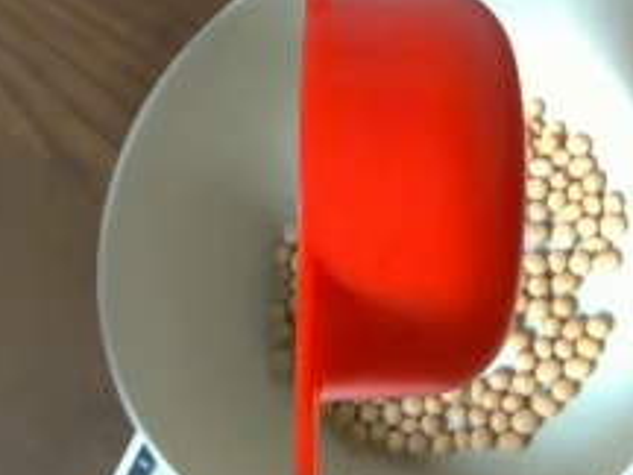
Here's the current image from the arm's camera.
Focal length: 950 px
Input: Tell me if the point at (48, 194) is beyond 30cm from the camera. True or false?
Output: True
Input: Can you tell me which is farther away, the scoop at (402, 177) or the bowl at (177, 177)?
Output: The bowl
Input: How far away does the point at (616, 200) sit from the point where this was shot? Answer in centimetres.
Output: 27.8cm
Input: Check which of the point at (48, 376) and the point at (171, 86) is farther from the camera.
Output: The point at (48, 376)
Input: Where along the depth axis is the point at (470, 350), counting from the camera? Answer in centimetres.
Output: 11.1cm
Input: Estimate the camera's range to the point at (39, 294). Answer in centimetres.
Output: 40.5cm
Input: Q: distance between the scoop at (402, 177) and the point at (171, 86)? Answer in centimetres.
Output: 17.8cm
Input: From the camera, how far is the point at (1, 447)? Answer in centimetres.
Output: 39.2cm
